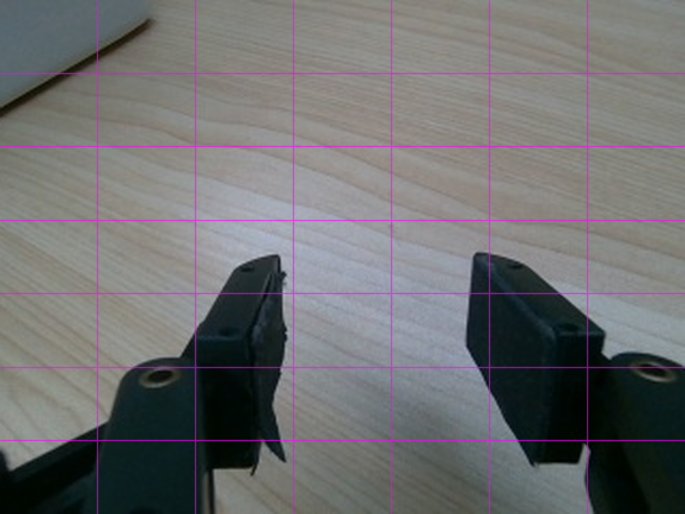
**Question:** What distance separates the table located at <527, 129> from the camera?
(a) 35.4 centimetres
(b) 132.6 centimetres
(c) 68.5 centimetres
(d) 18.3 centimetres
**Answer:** d

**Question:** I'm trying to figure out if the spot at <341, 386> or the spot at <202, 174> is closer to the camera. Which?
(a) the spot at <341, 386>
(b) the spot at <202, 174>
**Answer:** a

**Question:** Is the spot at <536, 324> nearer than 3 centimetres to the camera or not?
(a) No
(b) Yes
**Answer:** a

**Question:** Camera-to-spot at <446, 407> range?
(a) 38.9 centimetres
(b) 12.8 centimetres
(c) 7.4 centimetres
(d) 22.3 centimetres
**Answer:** b

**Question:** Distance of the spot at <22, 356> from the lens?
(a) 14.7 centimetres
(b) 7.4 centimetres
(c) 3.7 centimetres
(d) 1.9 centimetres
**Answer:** a

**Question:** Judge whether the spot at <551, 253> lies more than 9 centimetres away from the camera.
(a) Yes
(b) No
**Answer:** a

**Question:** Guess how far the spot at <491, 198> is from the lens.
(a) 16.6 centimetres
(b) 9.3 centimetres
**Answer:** a

